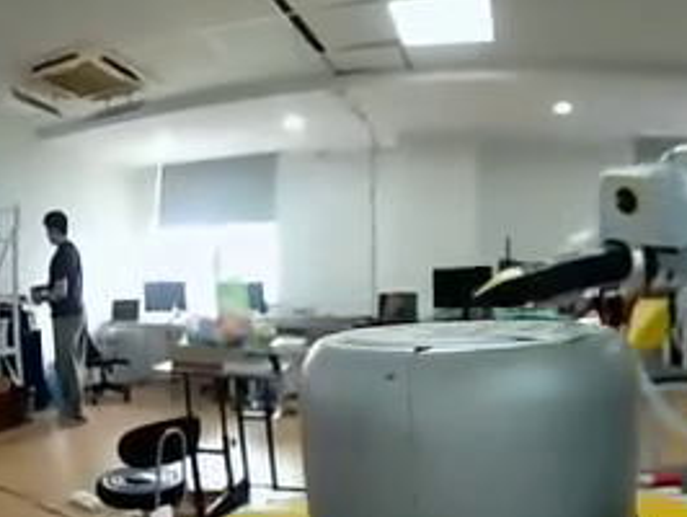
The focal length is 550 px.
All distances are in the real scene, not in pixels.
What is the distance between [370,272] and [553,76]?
223.3 cm

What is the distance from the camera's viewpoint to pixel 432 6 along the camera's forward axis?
2.896 meters

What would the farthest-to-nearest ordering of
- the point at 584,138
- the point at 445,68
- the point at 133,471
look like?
the point at 584,138 > the point at 445,68 > the point at 133,471

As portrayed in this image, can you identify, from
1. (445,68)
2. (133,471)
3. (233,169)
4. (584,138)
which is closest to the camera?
(133,471)

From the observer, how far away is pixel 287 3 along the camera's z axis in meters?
2.956

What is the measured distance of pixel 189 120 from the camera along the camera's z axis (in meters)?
4.525

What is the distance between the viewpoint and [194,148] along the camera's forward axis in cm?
515.2

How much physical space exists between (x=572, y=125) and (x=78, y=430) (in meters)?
4.792

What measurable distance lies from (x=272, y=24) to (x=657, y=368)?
290.5 centimetres

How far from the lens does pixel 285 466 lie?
316.1 cm

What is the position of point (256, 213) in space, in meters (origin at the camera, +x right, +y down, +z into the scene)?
(-0.807, -0.409, 5.005)

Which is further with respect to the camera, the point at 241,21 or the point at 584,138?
the point at 584,138

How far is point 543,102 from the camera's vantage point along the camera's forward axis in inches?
159.23

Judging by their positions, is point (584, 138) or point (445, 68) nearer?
point (445, 68)

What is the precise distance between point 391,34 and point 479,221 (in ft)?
6.219

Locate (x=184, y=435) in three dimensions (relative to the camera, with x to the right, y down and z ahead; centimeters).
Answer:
(-50.5, 52.2, 156.3)

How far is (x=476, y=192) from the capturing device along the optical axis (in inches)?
181.44

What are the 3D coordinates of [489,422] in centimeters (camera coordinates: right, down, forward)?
(1.8, 2.1, 6.4)

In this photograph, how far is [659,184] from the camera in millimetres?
365

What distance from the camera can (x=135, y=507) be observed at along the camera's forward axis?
1458mm

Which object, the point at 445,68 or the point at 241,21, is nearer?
the point at 241,21

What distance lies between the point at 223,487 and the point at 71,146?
3.854 meters
